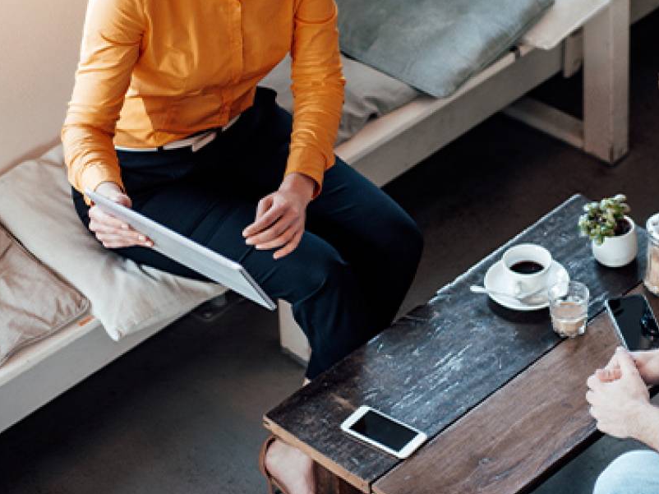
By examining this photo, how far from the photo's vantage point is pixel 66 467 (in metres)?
3.40

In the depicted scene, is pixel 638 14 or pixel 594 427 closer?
pixel 594 427

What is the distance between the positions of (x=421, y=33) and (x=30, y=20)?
885 mm

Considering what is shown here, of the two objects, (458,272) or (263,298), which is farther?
(458,272)

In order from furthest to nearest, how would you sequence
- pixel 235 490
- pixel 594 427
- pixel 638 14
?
pixel 638 14 > pixel 235 490 > pixel 594 427

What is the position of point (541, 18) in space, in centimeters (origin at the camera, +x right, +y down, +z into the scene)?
(51, -55, 373)

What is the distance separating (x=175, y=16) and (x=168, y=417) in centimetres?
98

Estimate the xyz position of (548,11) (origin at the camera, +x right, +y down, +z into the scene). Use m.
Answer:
(0.53, -0.57, 3.74)

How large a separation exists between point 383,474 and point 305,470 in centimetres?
44

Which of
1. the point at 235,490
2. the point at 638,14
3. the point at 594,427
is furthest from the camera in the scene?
the point at 638,14

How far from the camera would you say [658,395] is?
3330mm

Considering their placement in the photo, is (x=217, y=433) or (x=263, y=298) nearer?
(x=263, y=298)

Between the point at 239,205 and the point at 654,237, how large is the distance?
802 millimetres

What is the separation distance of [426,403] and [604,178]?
4.64 ft

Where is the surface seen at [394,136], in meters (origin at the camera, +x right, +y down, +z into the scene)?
(0.15, -0.26, 3.68)

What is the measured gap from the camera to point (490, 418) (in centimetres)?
270

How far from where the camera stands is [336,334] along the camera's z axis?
305 centimetres

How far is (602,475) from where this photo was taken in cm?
244

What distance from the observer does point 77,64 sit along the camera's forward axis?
3472 millimetres

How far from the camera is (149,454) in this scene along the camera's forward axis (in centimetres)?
340

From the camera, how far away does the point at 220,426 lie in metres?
3.45

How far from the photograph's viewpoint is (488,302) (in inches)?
116

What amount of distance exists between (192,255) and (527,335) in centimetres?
63
